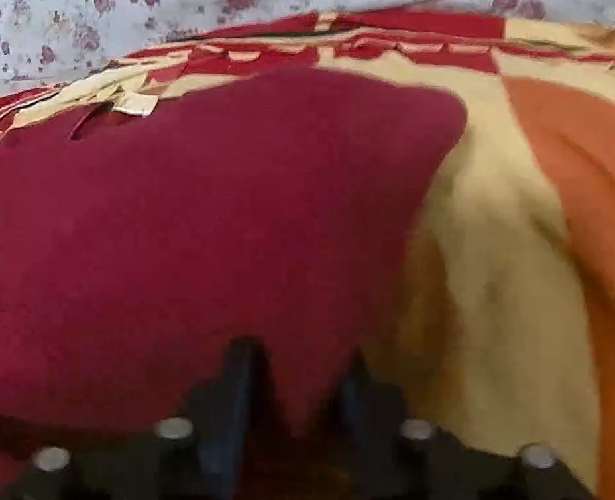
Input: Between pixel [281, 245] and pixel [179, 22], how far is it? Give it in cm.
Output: I'd say 32.1cm.
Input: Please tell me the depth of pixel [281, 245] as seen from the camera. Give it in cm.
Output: 12.1cm, roughly.
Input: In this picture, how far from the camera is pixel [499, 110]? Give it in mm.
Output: About 195mm.
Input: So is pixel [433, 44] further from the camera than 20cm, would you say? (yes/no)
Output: Yes
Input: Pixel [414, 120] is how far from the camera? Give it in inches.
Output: Its depth is about 5.3in.
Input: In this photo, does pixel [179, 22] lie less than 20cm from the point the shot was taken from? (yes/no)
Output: No
